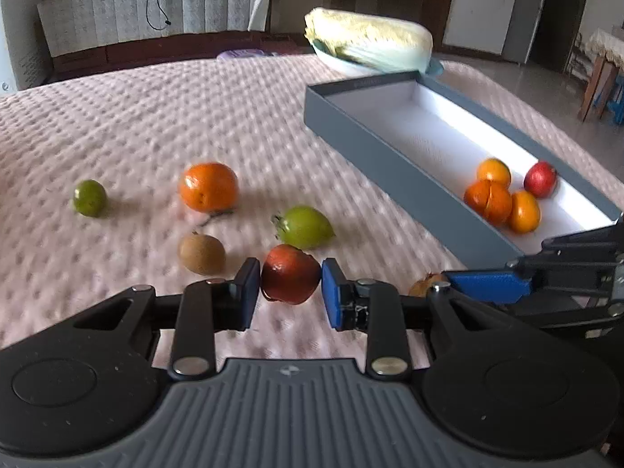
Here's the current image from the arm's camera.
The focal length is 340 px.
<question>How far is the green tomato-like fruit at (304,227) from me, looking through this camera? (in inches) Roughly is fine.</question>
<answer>8 in</answer>
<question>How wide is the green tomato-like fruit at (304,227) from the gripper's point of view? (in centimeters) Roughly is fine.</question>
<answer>3 cm</answer>
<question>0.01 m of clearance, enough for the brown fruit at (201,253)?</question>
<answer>no</answer>
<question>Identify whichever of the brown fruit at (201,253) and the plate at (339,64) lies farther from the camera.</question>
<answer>the plate</answer>
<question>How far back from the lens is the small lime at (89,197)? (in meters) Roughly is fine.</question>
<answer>0.21 m</answer>
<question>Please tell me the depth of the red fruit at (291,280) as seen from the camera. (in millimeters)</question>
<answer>153 mm</answer>
